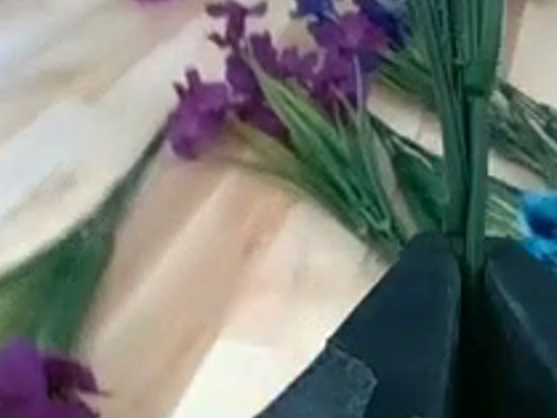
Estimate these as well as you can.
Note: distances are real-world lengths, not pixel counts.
What is the distance between point x=177, y=65 and point x=435, y=302, measured point to point? Round it. Answer: 52cm
How far would I have to move to get from point x=467, y=9 to point x=473, y=264 in a straight line? Round it. Answer: 3cm
Out of point x=467, y=9 and point x=57, y=264, which is closer in? Answer: Point x=467, y=9
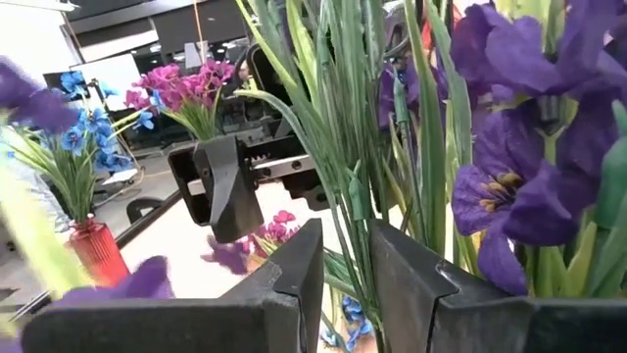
What is the distance between point x=123, y=49 and point x=84, y=50, measured point to point? Round it. Answer: 62cm
How far would I have to move to get from point x=84, y=85 to point x=211, y=329 in a straight line? Round it. Answer: 63cm
Out of point x=84, y=85 and point x=123, y=49, which is closer in? Answer: Point x=84, y=85
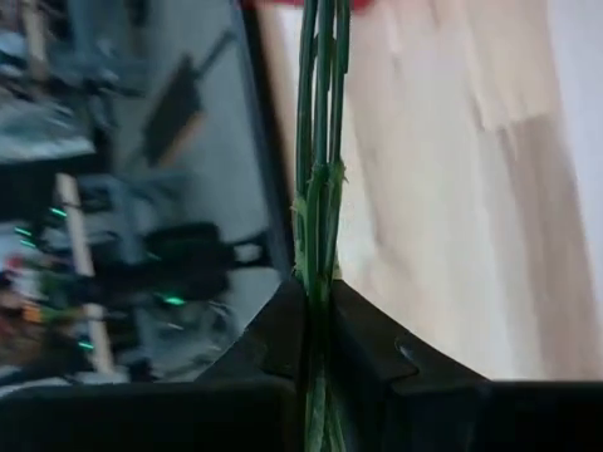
What is the distance between point x=194, y=173 and point x=25, y=161, measured point to point? Round it. Answer: 146cm
How far would I have to move to get from point x=84, y=276 to point x=221, y=124 in a straight line? Round it. Answer: 146cm
Out of point x=84, y=276 and point x=221, y=124, which is closer in? Answer: Point x=221, y=124
